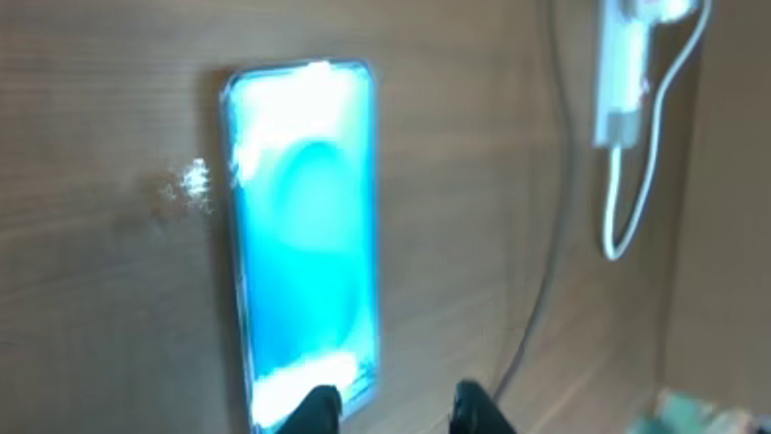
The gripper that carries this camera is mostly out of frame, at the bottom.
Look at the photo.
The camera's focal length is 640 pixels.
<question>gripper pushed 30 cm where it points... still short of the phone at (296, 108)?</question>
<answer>No</answer>
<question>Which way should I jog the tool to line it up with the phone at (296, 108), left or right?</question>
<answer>Left</answer>
